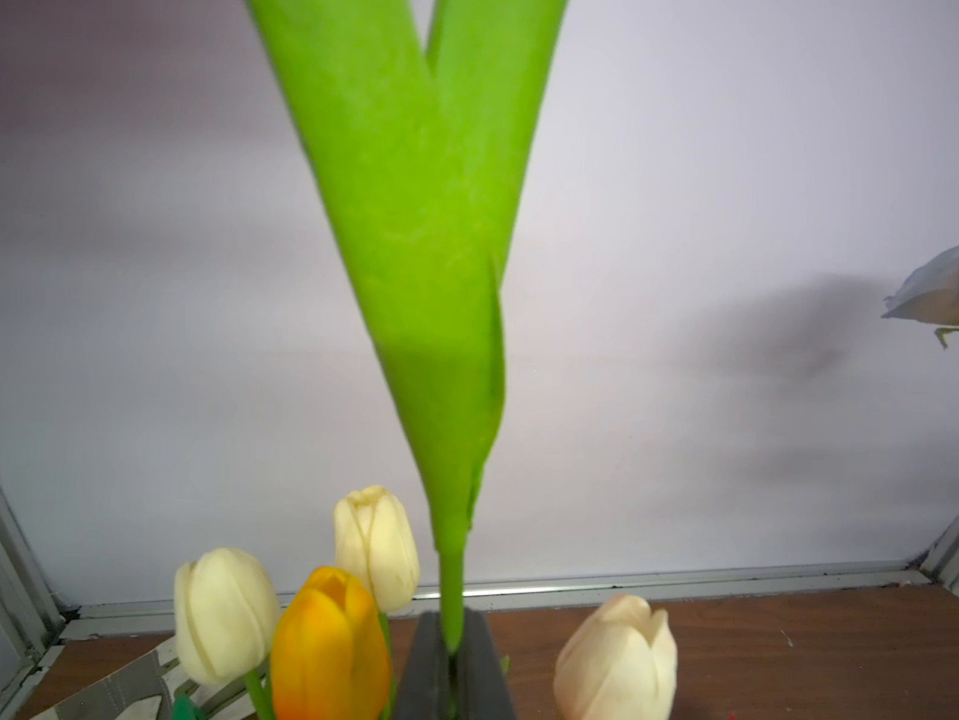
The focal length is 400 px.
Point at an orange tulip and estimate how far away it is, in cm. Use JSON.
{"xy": [329, 646], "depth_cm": 9.5}
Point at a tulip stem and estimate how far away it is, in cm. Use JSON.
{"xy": [457, 588], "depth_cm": 7.5}
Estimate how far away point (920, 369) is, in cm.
44.4
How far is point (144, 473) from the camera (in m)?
0.41
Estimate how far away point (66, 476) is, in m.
0.40
